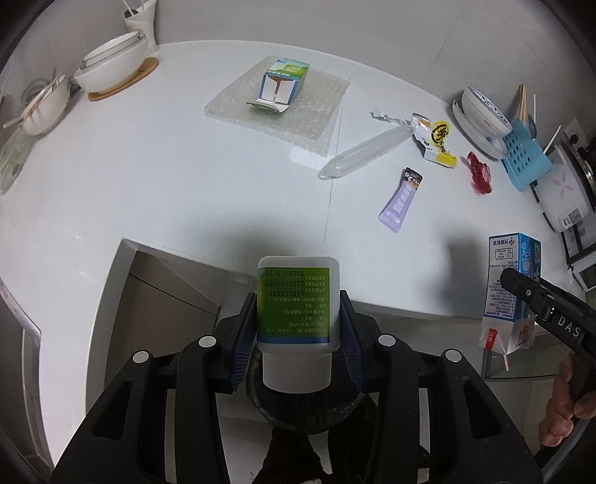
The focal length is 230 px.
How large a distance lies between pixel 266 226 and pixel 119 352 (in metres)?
0.269

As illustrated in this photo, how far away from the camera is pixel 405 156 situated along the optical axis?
28.9cm

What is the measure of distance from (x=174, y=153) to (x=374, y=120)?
0.294 meters

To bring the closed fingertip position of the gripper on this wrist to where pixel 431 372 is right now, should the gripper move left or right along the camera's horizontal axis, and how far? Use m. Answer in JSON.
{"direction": "right", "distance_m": 0.047}

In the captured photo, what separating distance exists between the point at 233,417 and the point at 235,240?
0.961m

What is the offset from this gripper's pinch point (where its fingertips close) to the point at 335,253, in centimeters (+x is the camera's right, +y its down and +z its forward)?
(3.7, -2.6, 8.4)

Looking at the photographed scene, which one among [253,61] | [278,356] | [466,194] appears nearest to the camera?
[278,356]

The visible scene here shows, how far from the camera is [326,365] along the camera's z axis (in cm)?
9.9

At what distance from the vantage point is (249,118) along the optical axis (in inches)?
10.50

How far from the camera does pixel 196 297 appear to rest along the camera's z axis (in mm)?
560

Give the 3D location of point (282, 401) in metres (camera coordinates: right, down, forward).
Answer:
(-0.036, 0.430, 0.522)

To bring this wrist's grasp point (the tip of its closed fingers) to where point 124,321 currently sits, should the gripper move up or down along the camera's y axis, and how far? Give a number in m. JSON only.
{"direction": "down", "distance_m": 0.069}

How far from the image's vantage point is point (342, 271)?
0.688ft

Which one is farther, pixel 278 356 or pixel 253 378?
pixel 253 378

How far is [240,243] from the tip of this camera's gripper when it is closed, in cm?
9.6

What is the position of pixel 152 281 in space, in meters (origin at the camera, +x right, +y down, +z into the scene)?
(-0.226, 0.059, 0.308)

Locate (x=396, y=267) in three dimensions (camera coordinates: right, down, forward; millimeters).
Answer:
(103, 24, 220)

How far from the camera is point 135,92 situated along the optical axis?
0.912ft

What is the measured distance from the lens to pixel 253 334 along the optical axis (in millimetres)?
99

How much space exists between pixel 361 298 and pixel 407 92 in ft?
1.579

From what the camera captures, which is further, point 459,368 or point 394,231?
point 394,231

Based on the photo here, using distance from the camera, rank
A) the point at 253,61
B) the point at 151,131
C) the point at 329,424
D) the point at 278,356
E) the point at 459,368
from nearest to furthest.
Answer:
1. the point at 459,368
2. the point at 278,356
3. the point at 151,131
4. the point at 253,61
5. the point at 329,424

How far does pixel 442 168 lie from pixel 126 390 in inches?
16.56

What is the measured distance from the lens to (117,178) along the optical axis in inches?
8.23

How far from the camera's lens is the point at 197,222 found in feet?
0.675

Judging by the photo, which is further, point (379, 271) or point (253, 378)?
point (253, 378)

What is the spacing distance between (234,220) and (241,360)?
0.155 meters
